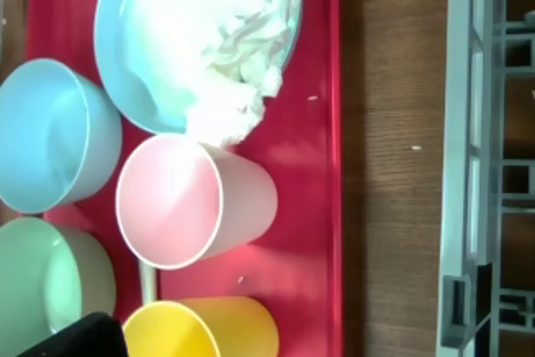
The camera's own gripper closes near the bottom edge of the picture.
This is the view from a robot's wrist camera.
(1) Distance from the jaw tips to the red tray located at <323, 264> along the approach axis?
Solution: about 214 millimetres
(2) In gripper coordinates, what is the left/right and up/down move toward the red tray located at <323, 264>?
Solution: 7 millimetres left / 145 millimetres down
